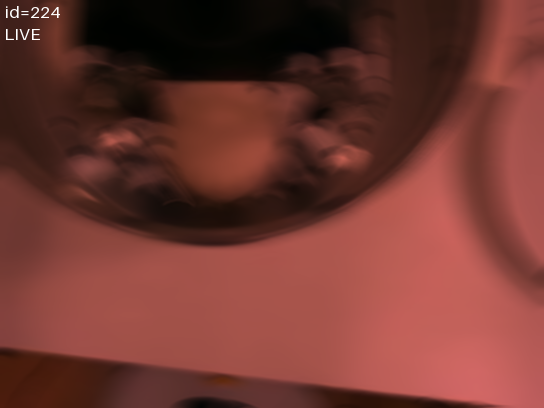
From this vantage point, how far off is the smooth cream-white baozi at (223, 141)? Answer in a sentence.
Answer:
From the viewpoint of this photo, the smooth cream-white baozi at (223, 141) is 20.4 cm away.
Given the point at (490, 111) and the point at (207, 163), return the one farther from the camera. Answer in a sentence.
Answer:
Between the point at (207, 163) and the point at (490, 111), the one that lies farther from the camera is the point at (490, 111).
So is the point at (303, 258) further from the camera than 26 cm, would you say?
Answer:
yep
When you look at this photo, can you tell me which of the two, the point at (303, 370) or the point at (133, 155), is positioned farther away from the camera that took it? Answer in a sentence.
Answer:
Of the point at (303, 370) and the point at (133, 155), the camera is farther from the point at (303, 370).
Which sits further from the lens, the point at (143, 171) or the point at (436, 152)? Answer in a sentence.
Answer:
Between the point at (436, 152) and the point at (143, 171), the object deeper in the scene is the point at (436, 152).
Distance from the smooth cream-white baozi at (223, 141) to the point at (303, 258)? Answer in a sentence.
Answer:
Taking depth into account, the point at (303, 258) and the smooth cream-white baozi at (223, 141) are 22.1 cm apart.
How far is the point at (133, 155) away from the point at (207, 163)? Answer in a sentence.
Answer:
The straight-line distance between the point at (133, 155) and the point at (207, 163) is 6.9 cm.
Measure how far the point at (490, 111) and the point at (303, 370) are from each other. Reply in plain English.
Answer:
Straight-line distance, the point at (490, 111) to the point at (303, 370): 36.0 cm.
